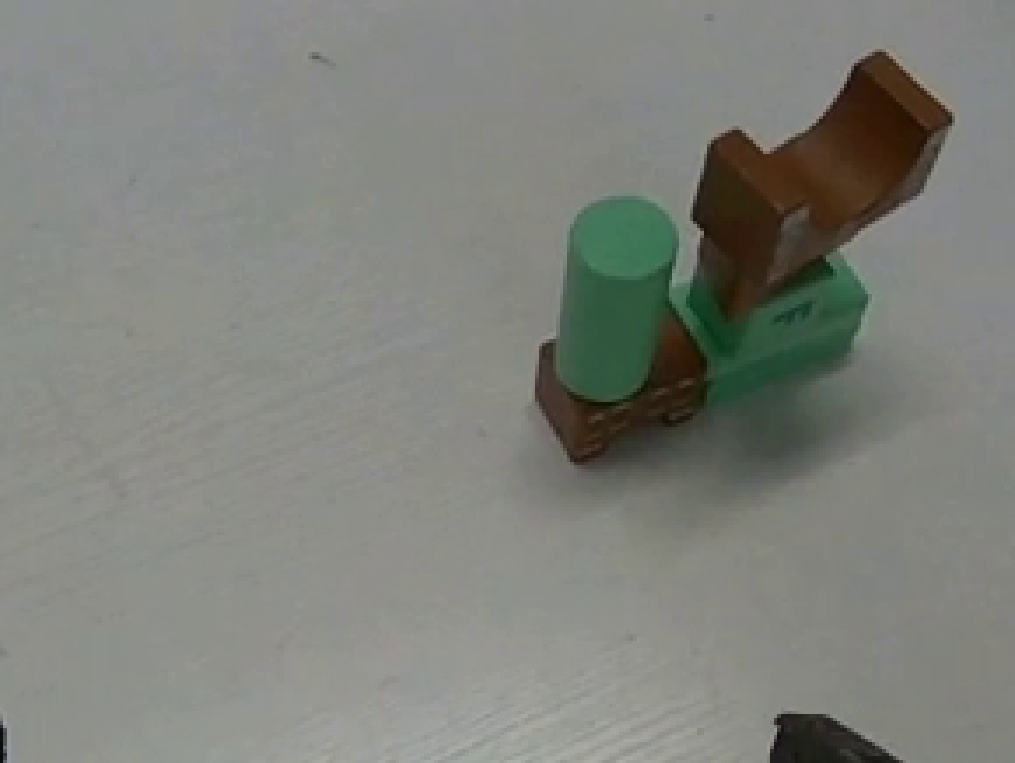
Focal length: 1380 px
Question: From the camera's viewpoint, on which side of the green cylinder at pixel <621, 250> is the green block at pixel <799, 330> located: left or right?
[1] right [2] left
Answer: 1

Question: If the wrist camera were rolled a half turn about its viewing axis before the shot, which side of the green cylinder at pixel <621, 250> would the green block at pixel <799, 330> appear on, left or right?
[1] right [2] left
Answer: 2

